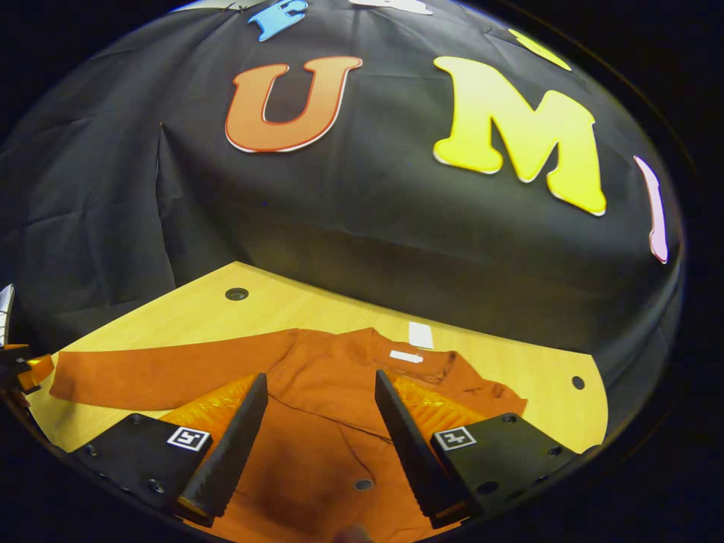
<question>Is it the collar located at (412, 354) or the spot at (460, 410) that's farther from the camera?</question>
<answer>Between the collar located at (412, 354) and the spot at (460, 410), the greater distance from the camera belongs to the collar located at (412, 354).</answer>
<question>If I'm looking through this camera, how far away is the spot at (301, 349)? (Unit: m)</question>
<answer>The estimated depth of the spot at (301, 349) from the camera is 0.342 m.</answer>
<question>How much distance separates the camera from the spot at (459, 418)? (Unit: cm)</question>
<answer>The depth of the spot at (459, 418) is 8.6 cm.</answer>
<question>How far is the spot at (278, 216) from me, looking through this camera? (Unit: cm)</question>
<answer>The spot at (278, 216) has a depth from the camera of 45.9 cm.</answer>
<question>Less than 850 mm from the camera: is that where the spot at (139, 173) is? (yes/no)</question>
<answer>yes</answer>
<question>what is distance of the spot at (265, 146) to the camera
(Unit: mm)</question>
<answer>The estimated depth of the spot at (265, 146) from the camera is 391 mm.</answer>
